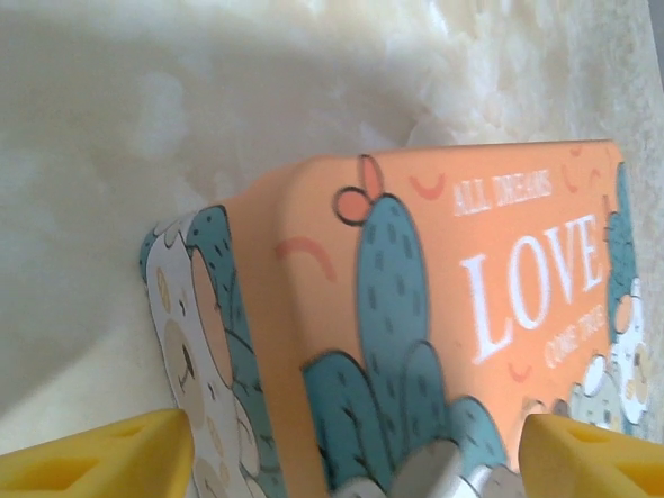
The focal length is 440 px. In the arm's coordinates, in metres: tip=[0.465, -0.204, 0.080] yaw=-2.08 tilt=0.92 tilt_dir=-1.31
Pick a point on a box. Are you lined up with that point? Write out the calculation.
Box: pixel (450, 282)
Where the gripper would land if it went straight down: (356, 434)
Offset right in the image ~ 0.011 m
Offset up in the image ~ 0.033 m
Image right, in the arm's axes = (cos(yaw), sin(yaw)) = (cos(-2.08), sin(-2.08)) = (-0.487, -0.873)
Image up, in the arm's axes = (-sin(yaw), cos(yaw)) = (0.873, -0.487)
Move = offset right * image right + offset up * image up = 0.011 * (-0.487, -0.873) + 0.033 * (0.873, -0.487) = (0.023, -0.026) m
Goal = tip + move = (0.465, -0.204) + (0.023, -0.026) = (0.488, -0.230) m
Length of the move = sqrt(0.023**2 + (-0.026)**2) = 0.035 m
Lined up (within 0.02 m)? 0.035 >= 0.02, so no
